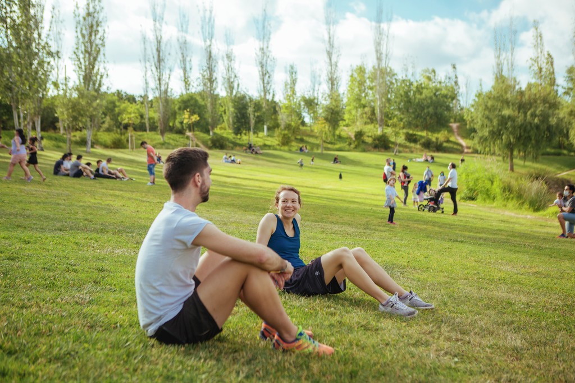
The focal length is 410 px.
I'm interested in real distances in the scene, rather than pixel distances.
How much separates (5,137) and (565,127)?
5643 cm

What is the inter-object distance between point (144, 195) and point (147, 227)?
6455 mm

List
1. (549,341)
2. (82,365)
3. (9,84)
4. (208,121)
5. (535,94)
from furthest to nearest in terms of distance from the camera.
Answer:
(208,121) → (535,94) → (9,84) → (549,341) → (82,365)

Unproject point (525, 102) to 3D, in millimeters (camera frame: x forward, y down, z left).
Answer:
(39125, -8415, -22609)

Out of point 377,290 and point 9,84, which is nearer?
point 377,290

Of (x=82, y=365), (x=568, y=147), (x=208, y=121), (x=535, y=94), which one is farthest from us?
(x=208, y=121)

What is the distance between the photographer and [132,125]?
2660 inches

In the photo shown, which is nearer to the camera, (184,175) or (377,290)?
(184,175)

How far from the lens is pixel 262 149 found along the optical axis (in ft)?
198

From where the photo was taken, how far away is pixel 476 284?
19.9 feet

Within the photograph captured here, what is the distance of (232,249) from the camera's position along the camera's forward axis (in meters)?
2.81

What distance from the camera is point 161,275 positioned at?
2838mm

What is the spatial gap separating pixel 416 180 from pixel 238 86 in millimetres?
45949

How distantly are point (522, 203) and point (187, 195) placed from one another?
22.2 metres

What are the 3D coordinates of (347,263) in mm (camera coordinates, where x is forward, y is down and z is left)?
(4391, 771, -643)

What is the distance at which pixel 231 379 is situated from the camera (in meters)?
2.58

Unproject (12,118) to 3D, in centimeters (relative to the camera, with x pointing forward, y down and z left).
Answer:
(5006, -893, 3336)

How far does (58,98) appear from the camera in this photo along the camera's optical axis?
37.0 meters

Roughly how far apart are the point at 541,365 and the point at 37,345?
12.5ft

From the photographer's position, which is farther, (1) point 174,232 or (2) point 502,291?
(2) point 502,291

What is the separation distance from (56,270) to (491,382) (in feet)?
15.8

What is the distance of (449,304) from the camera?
4883mm

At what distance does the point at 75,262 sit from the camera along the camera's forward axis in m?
5.55
